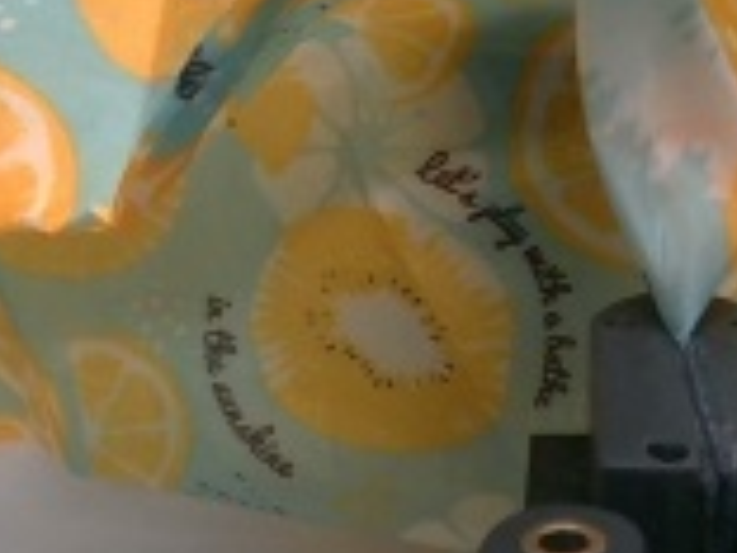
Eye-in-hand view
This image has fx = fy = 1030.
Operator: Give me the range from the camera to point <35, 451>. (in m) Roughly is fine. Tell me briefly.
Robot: Maybe 0.24m.
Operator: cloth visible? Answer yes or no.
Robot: Yes.
